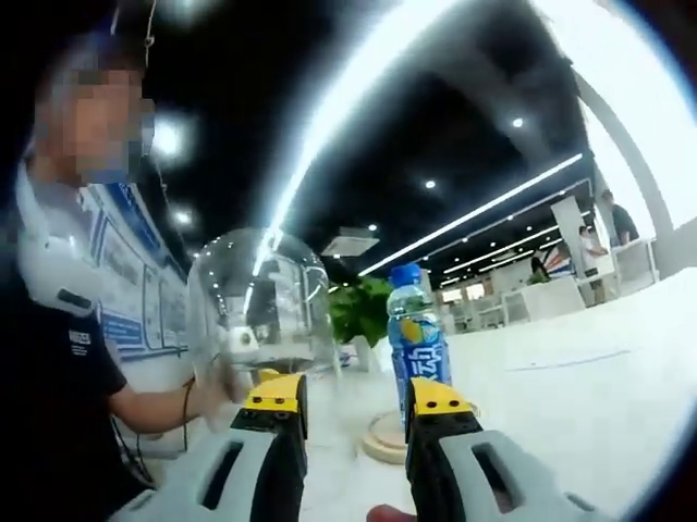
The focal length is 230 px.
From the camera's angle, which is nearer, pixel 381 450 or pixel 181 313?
pixel 381 450

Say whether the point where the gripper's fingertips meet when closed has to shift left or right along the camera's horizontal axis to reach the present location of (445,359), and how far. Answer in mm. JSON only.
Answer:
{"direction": "right", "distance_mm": 89}

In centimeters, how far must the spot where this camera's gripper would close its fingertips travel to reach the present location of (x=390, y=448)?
16.0

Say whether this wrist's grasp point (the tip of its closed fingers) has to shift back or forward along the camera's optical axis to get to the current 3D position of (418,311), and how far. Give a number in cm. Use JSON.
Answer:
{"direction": "forward", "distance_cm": 12.0}

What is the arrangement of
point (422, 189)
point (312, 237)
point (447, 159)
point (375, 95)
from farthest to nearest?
point (312, 237) → point (422, 189) → point (447, 159) → point (375, 95)

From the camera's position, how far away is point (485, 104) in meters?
1.839

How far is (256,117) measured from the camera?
1768 mm

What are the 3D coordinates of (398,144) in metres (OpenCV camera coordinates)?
(0.466, -1.462, 2.415)

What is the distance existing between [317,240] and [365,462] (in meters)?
4.135

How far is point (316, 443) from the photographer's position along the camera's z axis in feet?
0.796

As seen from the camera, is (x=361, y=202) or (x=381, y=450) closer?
(x=381, y=450)

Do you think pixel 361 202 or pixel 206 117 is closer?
pixel 206 117

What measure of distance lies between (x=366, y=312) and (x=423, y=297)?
417mm

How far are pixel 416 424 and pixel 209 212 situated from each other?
3634mm

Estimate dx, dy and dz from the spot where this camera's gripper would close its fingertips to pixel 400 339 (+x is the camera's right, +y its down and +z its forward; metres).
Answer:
(0.036, 0.026, 0.120)

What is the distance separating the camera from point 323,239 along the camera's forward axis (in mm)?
4184

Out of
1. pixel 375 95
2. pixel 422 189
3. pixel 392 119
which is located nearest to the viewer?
pixel 375 95

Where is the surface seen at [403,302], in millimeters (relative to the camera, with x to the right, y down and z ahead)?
(52, 40, 259)

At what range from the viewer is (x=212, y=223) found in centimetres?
303.2

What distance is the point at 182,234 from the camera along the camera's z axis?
304.7 cm

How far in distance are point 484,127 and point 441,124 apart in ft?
1.964

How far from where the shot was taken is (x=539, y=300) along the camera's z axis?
40.94 inches

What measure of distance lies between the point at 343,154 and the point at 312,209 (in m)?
1.088

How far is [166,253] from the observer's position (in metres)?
2.850

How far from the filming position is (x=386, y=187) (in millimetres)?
3115

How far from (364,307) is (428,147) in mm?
2563

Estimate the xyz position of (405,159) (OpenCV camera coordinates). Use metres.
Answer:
(0.596, -1.373, 2.645)
